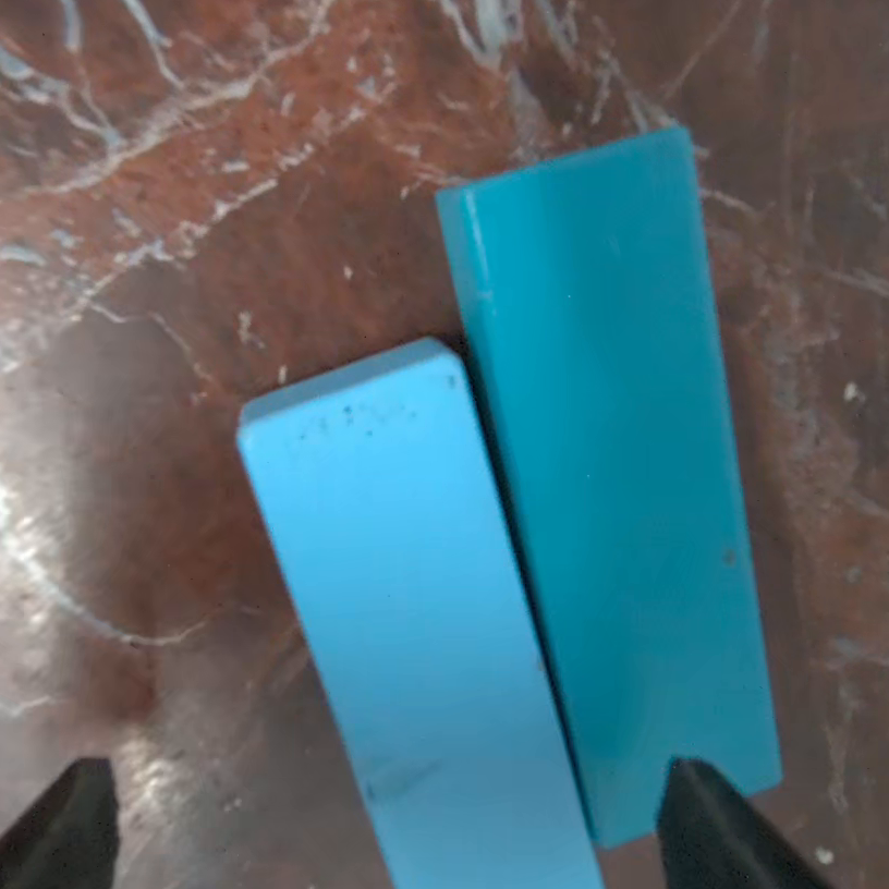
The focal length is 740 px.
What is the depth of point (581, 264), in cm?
9.0
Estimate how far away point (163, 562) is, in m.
0.104
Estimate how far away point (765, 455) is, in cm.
11.5
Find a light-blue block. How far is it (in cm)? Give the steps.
Position in the image: (360, 445)
Opposite edges: (331, 708), (535, 637)
Size in pixels = sqrt((535 - 331)^2 + (708 - 637)^2) = 216 px
Actual size: about 2.8 cm
Depth = focal length * actual size / size in pixels = 740 * 2.8 / 216 = 9.6 cm
